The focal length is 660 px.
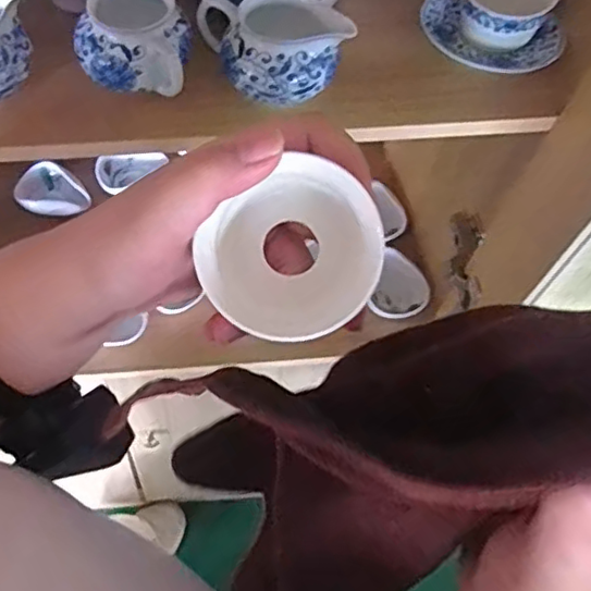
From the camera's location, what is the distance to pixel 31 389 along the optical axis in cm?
29.8

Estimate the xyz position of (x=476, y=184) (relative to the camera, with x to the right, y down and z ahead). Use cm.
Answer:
(16.6, -10.6, 63.6)

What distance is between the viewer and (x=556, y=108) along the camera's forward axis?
480 mm

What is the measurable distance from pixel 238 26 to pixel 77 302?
25.4 cm

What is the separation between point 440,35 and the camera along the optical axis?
50.1 centimetres

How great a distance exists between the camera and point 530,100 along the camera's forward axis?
481 mm

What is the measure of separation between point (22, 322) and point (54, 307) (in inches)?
0.79

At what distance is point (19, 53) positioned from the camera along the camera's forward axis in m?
0.409

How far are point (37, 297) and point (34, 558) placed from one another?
0.096 m

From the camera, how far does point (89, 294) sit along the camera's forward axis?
24.7 centimetres

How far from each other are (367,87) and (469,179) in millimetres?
198

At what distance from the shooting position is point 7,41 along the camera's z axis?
15.72 inches

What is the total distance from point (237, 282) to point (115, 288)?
0.164 ft

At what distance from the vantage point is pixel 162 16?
1.350 feet

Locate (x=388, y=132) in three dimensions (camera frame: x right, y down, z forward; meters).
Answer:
(0.064, -0.116, 0.465)

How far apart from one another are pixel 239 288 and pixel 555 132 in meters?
0.319

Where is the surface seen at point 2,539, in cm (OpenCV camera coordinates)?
(-10.4, 8.6, 23.5)

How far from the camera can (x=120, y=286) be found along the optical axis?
24.3 cm
